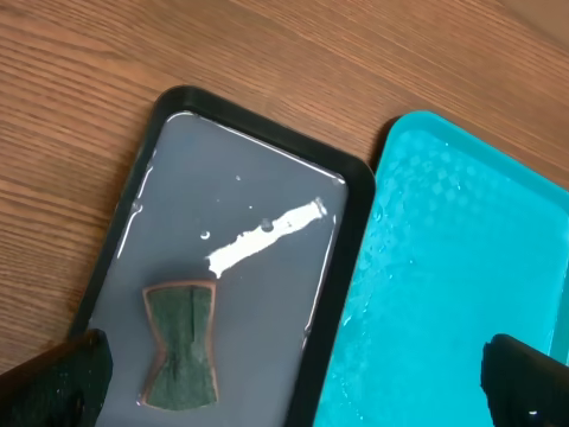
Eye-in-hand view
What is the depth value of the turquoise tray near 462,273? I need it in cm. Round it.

Maybe 39 centimetres.

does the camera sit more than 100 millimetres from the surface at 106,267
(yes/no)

yes

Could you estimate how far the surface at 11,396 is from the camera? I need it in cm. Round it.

I'd estimate 6 centimetres.

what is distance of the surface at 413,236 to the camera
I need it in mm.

The depth is 376 millimetres.

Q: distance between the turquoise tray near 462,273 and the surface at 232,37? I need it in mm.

approx 320 millimetres

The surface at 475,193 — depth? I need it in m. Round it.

About 0.40 metres from the camera.

